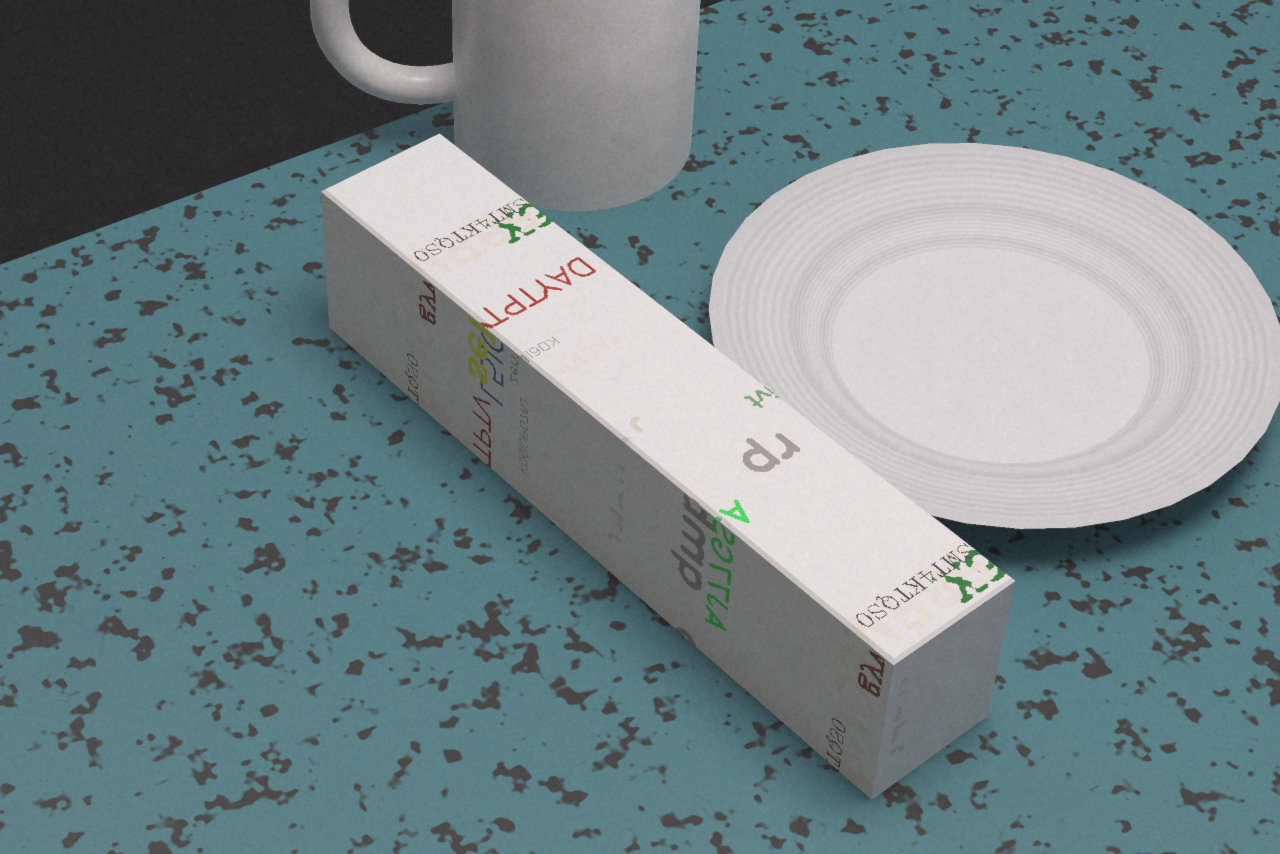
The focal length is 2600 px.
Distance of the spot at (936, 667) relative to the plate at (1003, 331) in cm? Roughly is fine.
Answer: 14 centimetres
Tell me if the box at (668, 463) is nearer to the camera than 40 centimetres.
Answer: No
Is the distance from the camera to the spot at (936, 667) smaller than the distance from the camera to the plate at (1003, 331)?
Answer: Yes
